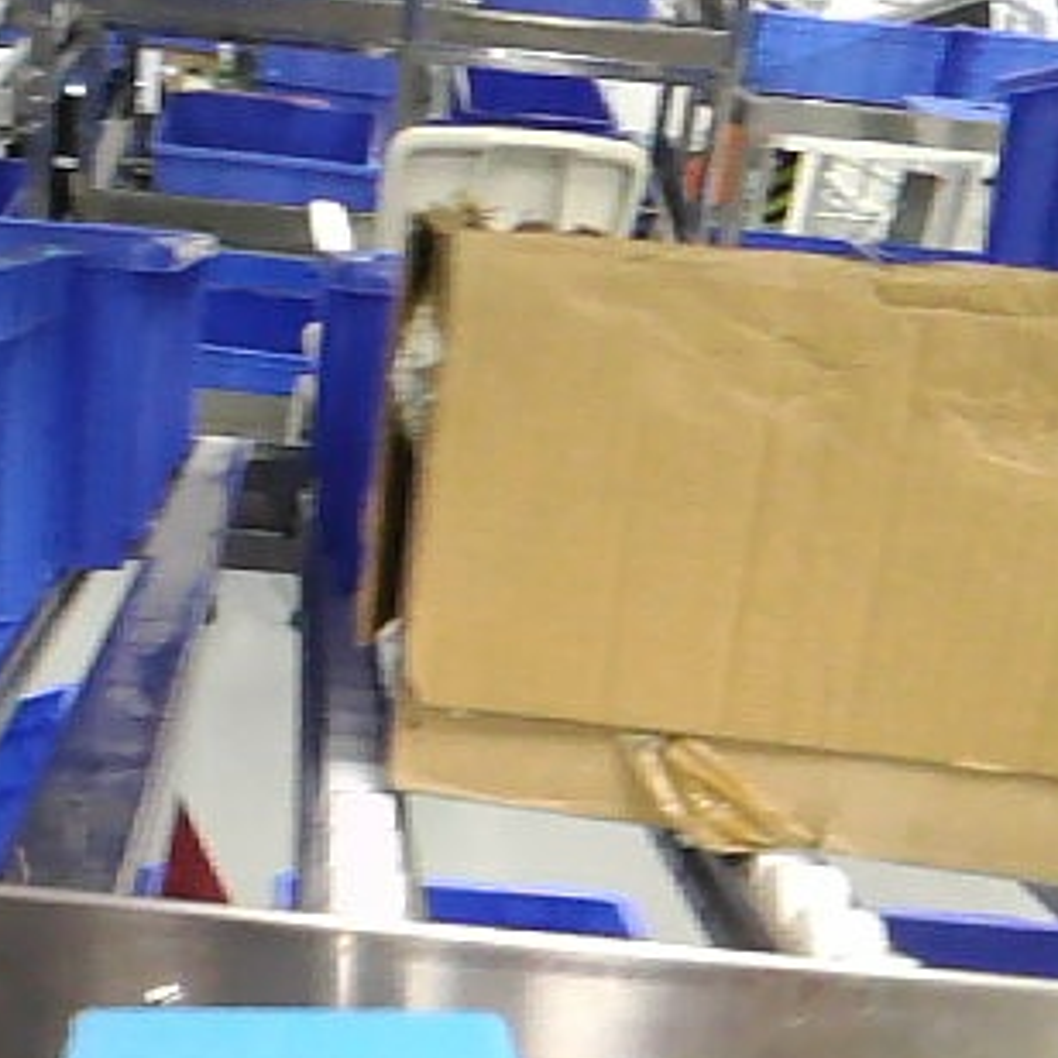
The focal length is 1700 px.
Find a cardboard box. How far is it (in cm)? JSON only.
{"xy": [956, 565], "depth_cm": 51.9}
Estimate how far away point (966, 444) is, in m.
0.51
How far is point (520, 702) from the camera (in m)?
0.55
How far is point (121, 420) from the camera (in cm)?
82.1
